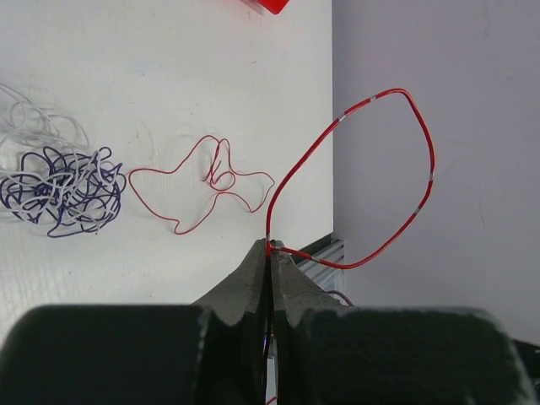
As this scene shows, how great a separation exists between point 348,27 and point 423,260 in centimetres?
55.9

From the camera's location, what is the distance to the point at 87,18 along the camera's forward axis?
12.39 inches

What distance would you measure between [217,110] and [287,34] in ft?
0.772

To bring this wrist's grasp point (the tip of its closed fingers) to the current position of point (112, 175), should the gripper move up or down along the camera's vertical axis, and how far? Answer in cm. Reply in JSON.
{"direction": "up", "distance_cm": 5.2}

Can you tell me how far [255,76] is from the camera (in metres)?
0.524

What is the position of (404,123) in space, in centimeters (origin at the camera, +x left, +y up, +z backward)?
(-29.0, 18.4, -72.2)

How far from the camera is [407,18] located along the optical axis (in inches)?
26.72

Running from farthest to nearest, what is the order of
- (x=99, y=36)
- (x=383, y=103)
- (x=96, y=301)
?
(x=383, y=103)
(x=96, y=301)
(x=99, y=36)

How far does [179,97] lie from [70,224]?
196 millimetres

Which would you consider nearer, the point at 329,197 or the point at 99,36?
the point at 99,36

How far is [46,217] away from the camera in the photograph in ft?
0.989

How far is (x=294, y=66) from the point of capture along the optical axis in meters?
0.614

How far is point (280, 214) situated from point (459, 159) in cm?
39.1

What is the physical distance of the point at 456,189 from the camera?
69.0 centimetres

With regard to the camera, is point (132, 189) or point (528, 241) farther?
point (528, 241)

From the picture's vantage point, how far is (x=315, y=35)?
66.6cm

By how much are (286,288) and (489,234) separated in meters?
0.731

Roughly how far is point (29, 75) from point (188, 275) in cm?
28.1

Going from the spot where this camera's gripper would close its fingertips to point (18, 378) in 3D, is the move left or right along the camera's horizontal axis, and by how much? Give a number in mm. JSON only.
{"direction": "left", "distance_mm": 21}

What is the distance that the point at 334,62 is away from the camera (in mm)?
782

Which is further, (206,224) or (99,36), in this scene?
(206,224)

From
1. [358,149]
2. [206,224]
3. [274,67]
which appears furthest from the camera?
[358,149]

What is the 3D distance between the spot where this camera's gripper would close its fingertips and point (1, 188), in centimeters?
25.7

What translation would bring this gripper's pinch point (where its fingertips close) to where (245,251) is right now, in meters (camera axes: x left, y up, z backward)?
(0.041, -0.055, -0.395)

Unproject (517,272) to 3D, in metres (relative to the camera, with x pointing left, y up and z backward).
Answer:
(-0.491, -0.129, -0.654)

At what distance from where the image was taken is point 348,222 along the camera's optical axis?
841 millimetres

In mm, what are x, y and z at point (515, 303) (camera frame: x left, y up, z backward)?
(-495, -195, -666)
